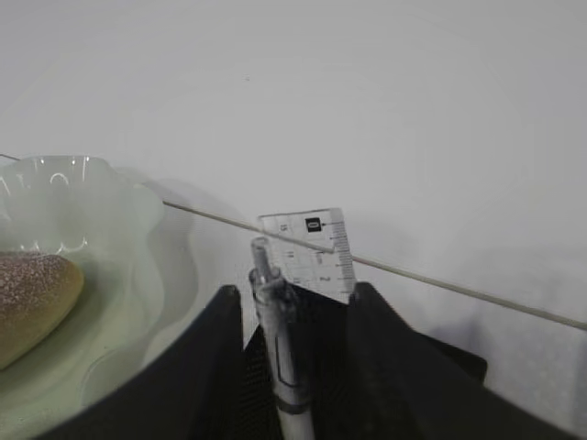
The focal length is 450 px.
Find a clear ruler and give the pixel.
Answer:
(312, 253)

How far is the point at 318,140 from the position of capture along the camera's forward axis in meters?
0.370

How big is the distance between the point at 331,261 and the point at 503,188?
0.209 metres

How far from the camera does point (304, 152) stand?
364 millimetres

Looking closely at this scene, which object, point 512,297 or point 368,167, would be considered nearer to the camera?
point 512,297

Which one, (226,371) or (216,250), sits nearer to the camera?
(226,371)

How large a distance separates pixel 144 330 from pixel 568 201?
0.276 m

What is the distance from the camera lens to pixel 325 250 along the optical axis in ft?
0.479

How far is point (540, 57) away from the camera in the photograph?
0.388 meters

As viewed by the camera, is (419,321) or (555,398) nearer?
(555,398)

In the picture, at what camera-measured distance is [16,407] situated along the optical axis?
0.262 m

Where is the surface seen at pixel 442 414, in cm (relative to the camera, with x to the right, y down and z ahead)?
(2.1, 3.0, 6.5)

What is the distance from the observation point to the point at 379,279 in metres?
0.280

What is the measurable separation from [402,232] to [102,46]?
1.415ft

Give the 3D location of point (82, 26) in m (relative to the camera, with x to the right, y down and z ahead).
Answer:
(-0.271, -0.225, 0.578)

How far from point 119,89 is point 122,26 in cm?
13.8

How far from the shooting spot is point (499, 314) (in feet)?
0.832

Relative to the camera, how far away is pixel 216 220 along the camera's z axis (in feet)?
1.092
